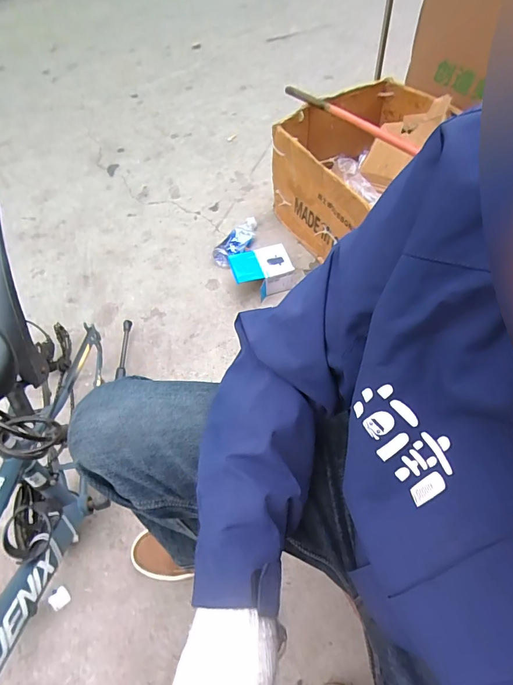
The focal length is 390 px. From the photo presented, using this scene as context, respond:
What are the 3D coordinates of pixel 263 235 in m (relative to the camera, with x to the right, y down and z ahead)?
(0.024, -0.345, 1.247)

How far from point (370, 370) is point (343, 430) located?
249 mm

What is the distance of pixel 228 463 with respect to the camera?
1.122 ft

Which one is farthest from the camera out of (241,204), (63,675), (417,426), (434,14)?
(241,204)

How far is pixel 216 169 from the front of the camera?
4.695 feet

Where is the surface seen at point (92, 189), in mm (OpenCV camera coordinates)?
(-622, -580, 1462)

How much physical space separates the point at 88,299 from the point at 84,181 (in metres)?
0.560

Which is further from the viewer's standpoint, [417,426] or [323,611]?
[323,611]

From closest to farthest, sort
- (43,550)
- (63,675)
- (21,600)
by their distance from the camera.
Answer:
(21,600), (43,550), (63,675)

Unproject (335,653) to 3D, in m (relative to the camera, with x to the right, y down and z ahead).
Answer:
(0.143, 0.564, 0.699)

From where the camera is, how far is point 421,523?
0.734ft

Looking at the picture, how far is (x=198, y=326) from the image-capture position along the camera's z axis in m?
1.086

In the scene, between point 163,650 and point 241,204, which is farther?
point 241,204

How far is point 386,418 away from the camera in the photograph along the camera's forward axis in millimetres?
235

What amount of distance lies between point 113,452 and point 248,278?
74.0cm

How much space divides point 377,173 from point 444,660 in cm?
111.8

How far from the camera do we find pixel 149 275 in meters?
1.217

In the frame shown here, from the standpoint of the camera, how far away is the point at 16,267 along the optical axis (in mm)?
1267

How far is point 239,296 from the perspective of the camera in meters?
1.155

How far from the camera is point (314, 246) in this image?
1188 millimetres

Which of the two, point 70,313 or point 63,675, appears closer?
point 63,675

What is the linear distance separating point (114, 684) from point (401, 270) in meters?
0.866

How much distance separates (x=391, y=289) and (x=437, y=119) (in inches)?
40.10
